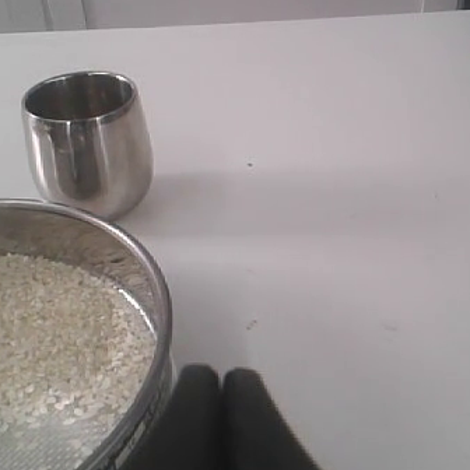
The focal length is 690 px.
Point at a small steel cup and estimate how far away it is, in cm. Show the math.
Position in the image: (100, 143)
Edges: (30, 156), (149, 137)
Size in pixels = sqrt((149 - 30)**2 + (156 - 137)**2) = 121 px
True size ~ 7.2 cm
Depth = focal length * true size / size in pixels = 690 * 7.2 / 121 = 41.1 cm
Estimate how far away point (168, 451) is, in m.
0.088
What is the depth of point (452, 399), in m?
0.312
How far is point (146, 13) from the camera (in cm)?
113.0
